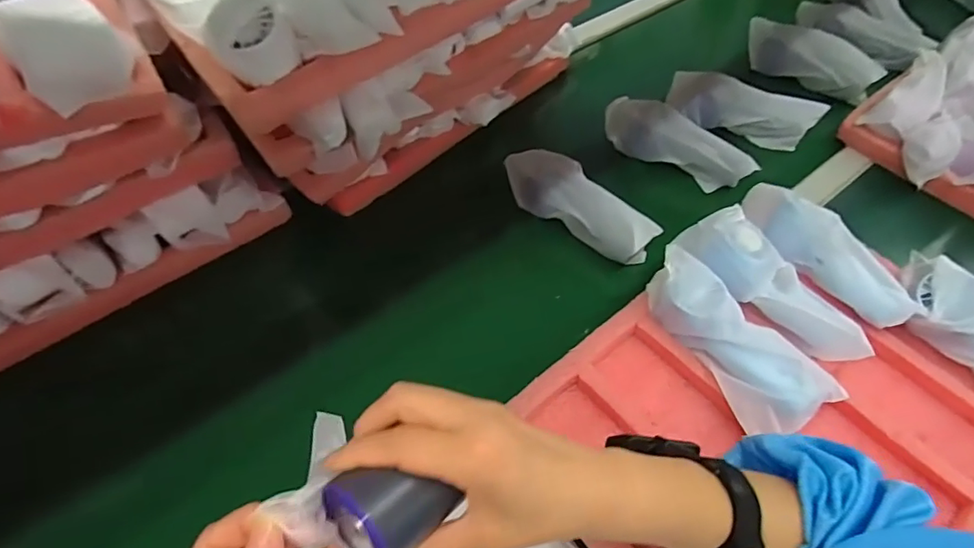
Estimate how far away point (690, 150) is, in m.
0.633
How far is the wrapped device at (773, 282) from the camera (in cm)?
48.9
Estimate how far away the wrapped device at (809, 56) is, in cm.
76.0
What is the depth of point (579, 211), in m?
0.568
